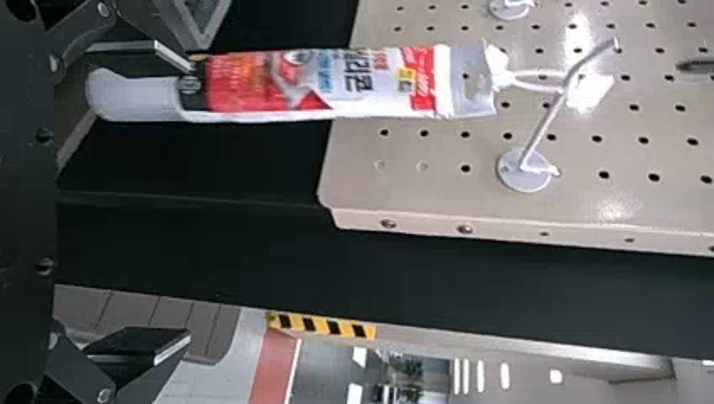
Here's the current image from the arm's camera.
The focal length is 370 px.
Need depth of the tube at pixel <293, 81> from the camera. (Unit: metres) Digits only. 0.174
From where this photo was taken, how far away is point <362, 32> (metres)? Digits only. 0.326
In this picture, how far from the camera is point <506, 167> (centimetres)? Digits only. 24.0
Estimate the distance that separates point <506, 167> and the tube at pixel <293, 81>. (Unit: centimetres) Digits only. 14.7
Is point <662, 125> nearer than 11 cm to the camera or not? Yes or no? no
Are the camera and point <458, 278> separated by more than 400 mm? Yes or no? no
